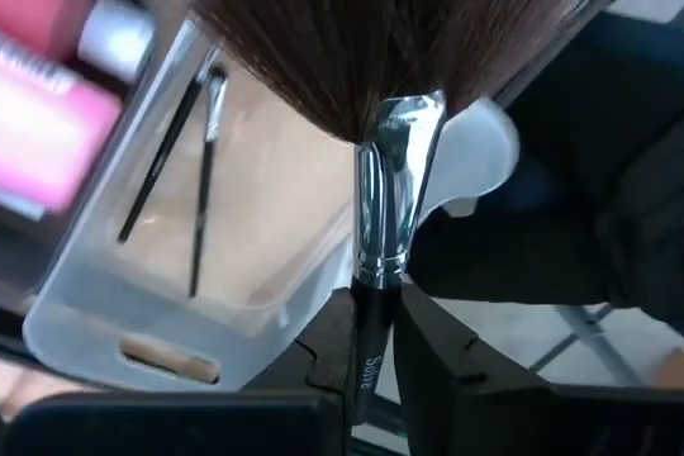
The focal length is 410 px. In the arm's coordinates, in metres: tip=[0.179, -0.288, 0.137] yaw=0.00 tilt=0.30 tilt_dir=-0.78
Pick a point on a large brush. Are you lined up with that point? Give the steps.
Large brush: at (379, 65)
Going straight down, the gripper lands at: (292, 131)
Error right in the picture: about -0.003 m
Error up in the picture: about 0.061 m
Picture right, in the arm's axes = (cos(yaw), sin(yaw)) = (cos(0.00), sin(0.00)) = (1.000, 0.000)
Picture up, in the arm's axes = (-sin(yaw), cos(yaw)) = (0.000, 1.000)
Move = error right * picture right + error up * picture up = -0.003 * (1.000, 0.000) + 0.061 * (0.000, 1.000) = (-0.003, 0.061) m
Target = tip + move = (0.179, -0.288) + (-0.003, 0.061) = (0.176, -0.227) m
Distance to move = sqrt((-0.003)^2 + 0.061^2) = 0.061 m
Lined up (within 0.02 m)? 0.061 >= 0.02, so no
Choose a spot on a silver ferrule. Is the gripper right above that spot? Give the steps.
Silver ferrule: at (395, 157)
Going straight down, the gripper lands at: (292, 131)
Error right in the picture: about 0.001 m
Error up in the picture: about 0.044 m (measured in the arm's xy plane; from this camera angle, the point appears below the landing spot)
Picture right, in the arm's axes = (cos(yaw), sin(yaw)) = (cos(0.00), sin(0.00)) = (1.000, 0.000)
Picture up, in the arm's axes = (-sin(yaw), cos(yaw)) = (0.000, 1.000)
Move = error right * picture right + error up * picture up = 0.001 * (1.000, 0.000) + 0.044 * (0.000, 1.000) = (0.001, 0.044) m
Target = tip + move = (0.179, -0.288) + (0.001, 0.044) = (0.180, -0.244) m
Distance to move = sqrt(0.001^2 + 0.044^2) = 0.044 m
Lined up (within 0.02 m)? 0.044 >= 0.02, so no
